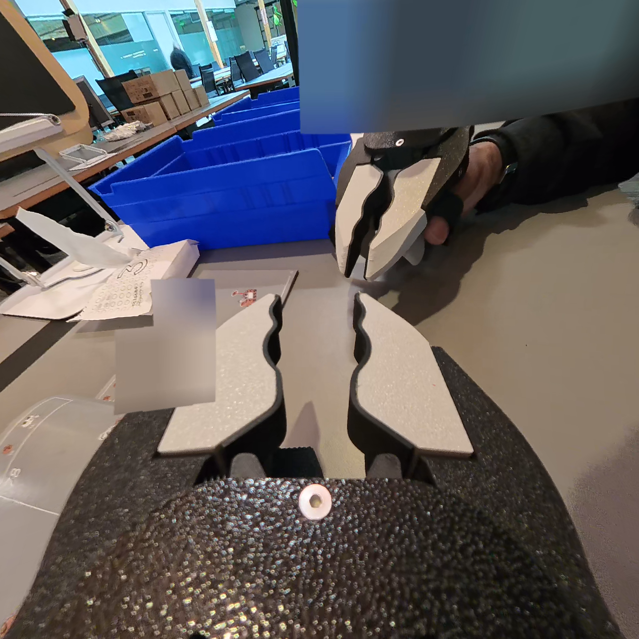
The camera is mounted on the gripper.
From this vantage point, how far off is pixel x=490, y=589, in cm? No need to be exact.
4 centimetres
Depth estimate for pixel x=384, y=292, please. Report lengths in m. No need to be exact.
0.25 metres
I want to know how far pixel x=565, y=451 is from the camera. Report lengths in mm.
143 millimetres
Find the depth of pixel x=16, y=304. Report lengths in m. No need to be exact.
0.36 metres
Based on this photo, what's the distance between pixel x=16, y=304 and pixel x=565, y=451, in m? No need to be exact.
0.59 metres
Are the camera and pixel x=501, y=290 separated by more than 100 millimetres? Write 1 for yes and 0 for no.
1
